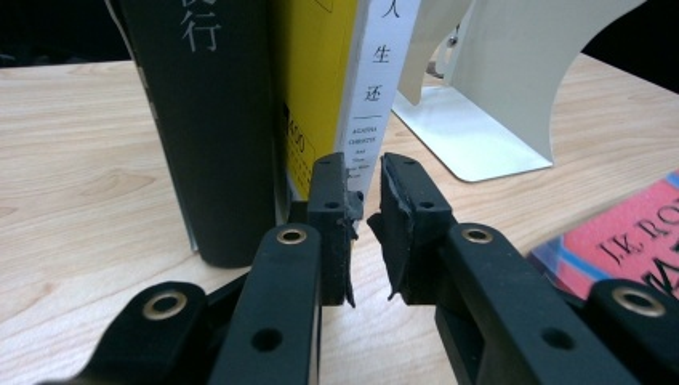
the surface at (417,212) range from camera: 78 millimetres
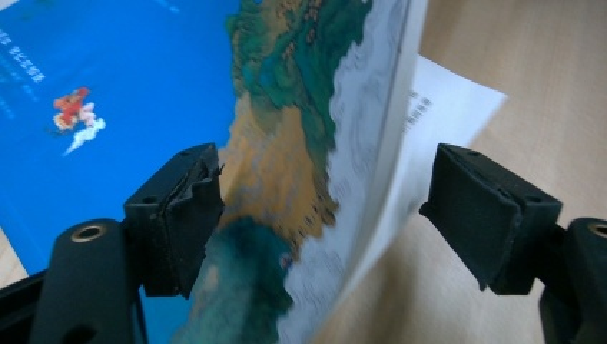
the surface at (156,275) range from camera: 71 millimetres
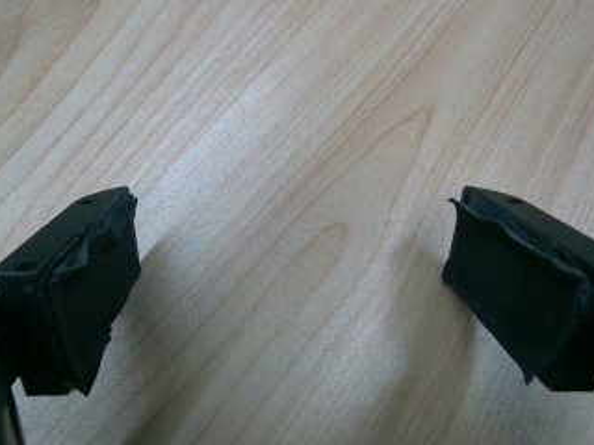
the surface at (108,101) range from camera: 119 millimetres
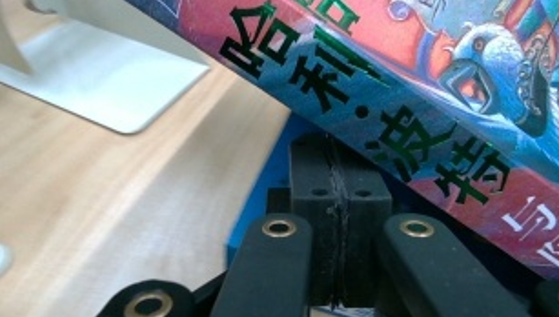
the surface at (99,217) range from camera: 206 millimetres
